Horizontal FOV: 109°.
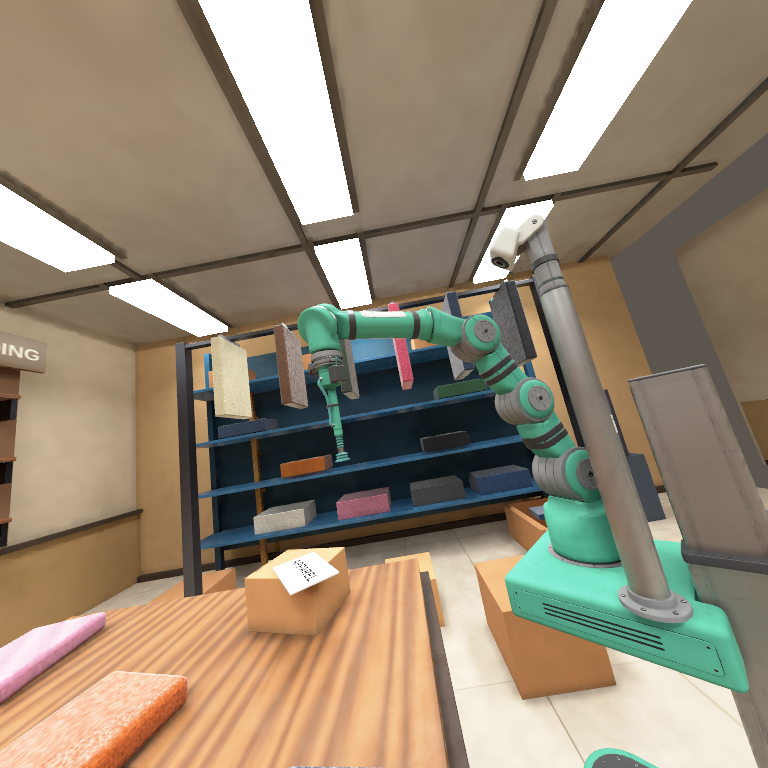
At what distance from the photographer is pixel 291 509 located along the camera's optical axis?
2967 mm

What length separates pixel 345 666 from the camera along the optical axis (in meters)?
0.564

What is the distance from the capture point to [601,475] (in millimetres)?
480

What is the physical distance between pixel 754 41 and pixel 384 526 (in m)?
4.896

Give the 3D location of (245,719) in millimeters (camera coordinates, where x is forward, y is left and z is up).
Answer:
(487, 245, -594)

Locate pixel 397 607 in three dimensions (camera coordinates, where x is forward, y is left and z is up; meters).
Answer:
(0.725, -0.036, -0.590)

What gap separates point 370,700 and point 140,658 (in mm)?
661

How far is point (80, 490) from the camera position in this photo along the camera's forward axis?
3113 mm

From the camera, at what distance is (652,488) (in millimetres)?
2706

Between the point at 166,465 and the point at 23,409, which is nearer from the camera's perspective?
the point at 23,409

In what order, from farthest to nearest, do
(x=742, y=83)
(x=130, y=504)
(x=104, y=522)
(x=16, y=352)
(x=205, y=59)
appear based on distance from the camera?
(x=130, y=504) → (x=104, y=522) → (x=16, y=352) → (x=742, y=83) → (x=205, y=59)

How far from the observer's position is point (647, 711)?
1.096m

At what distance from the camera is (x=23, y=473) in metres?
2.675

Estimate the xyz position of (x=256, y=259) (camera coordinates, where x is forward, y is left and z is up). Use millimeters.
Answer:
(2748, 1275, 1245)

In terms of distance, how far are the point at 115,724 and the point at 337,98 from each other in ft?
8.175

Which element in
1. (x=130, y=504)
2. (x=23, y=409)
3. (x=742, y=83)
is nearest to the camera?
(x=742, y=83)

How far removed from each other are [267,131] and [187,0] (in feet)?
1.625

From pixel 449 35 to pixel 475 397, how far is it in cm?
274.0

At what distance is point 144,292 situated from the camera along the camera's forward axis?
281.4 centimetres

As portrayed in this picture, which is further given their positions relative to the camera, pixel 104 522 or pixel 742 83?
pixel 104 522

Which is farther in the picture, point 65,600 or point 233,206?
point 65,600

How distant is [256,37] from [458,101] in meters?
1.185

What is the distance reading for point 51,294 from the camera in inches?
108.50
